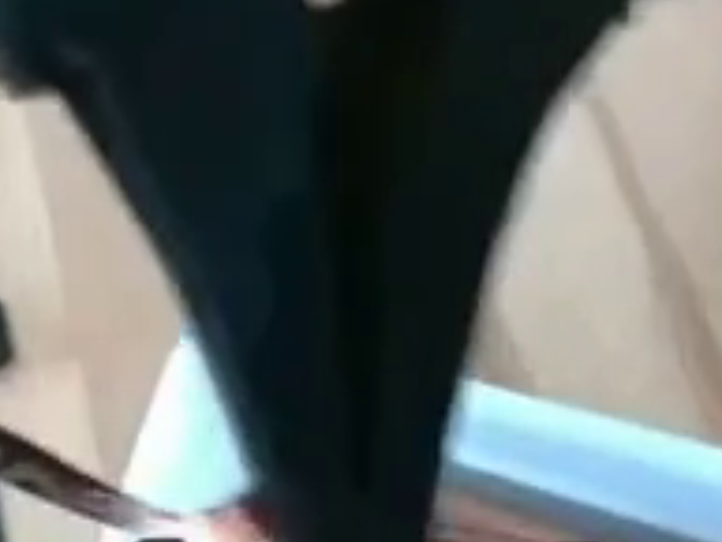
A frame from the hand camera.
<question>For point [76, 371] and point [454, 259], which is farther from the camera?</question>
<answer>point [76, 371]</answer>
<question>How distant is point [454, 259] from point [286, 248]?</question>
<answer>approximately 1.8 centimetres</answer>
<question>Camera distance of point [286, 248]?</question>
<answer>approximately 11.8 centimetres</answer>
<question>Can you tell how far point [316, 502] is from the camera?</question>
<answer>approximately 12.6 centimetres</answer>
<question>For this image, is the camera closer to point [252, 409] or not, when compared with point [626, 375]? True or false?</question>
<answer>true</answer>
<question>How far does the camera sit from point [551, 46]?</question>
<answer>approximately 11.7 centimetres</answer>
